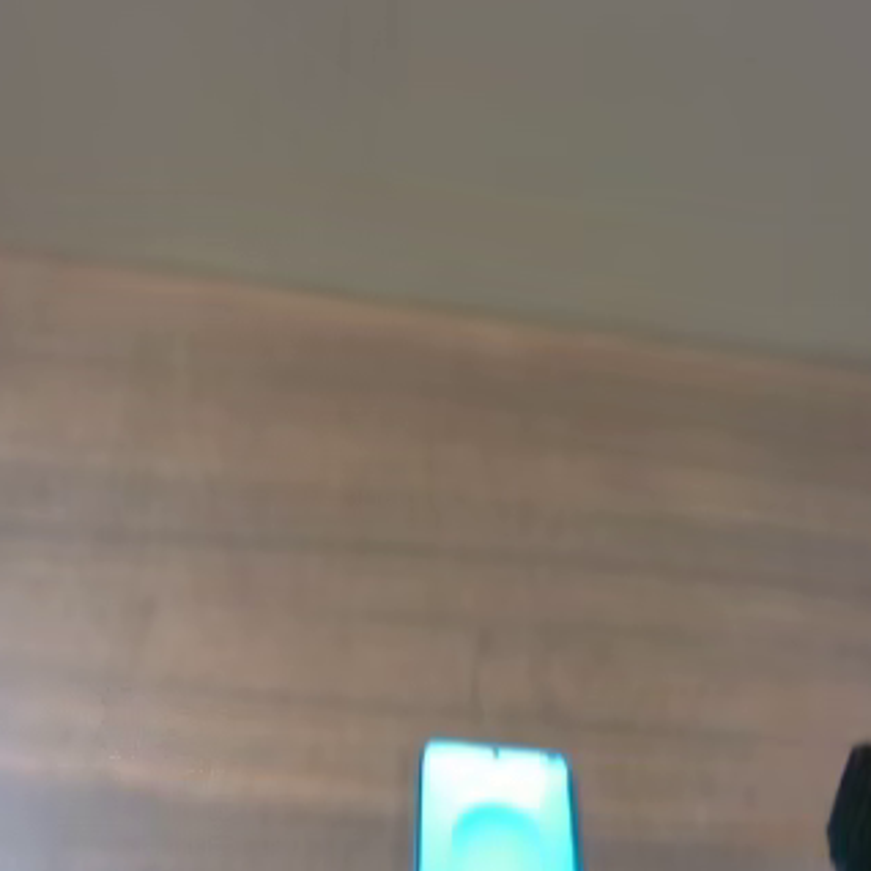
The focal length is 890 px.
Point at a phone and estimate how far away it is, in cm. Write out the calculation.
Pixel: (497, 847)
Endpoints: (417, 853), (579, 853)
Size in pixels = 579 - 417 = 162 px
Physical size ≈ 6.9 cm
Depth = focal length × physical size / size in pixels = 890 × 6.9 / 162 = 37.9 cm
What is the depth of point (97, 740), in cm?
38.3
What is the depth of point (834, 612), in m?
0.504
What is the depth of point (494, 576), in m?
0.485
